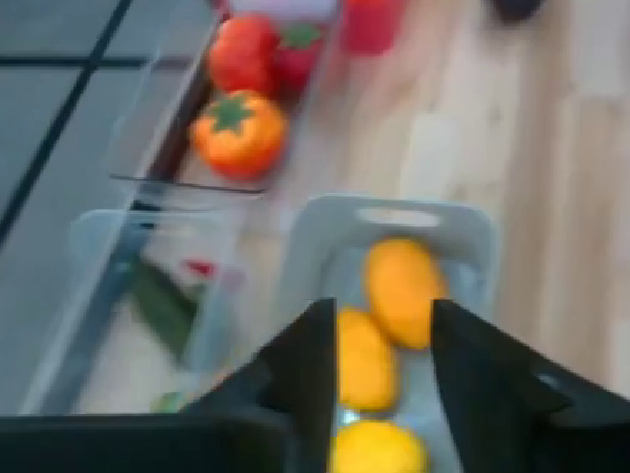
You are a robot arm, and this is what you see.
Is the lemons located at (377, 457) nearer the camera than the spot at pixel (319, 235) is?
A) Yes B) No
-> A)
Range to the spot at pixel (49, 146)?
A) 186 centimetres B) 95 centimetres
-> A)
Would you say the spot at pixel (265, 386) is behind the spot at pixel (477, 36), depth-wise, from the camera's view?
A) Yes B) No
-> B)
